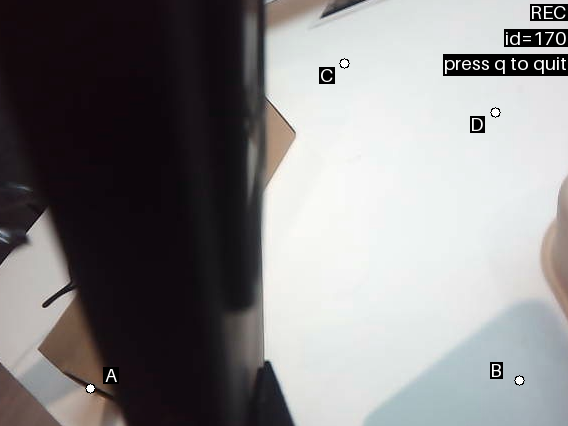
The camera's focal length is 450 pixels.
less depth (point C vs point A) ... point A
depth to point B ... 21.0 centimeters
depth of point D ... 32.0 centimeters
